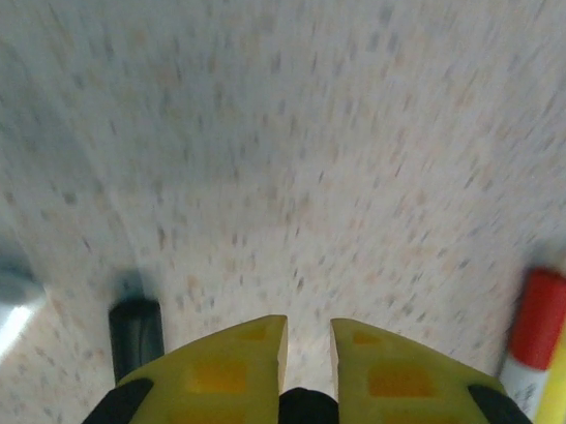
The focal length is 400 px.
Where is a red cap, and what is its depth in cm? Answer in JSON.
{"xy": [549, 292], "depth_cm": 15.1}
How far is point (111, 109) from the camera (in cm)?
11.3
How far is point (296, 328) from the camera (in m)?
0.144
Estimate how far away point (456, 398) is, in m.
0.058
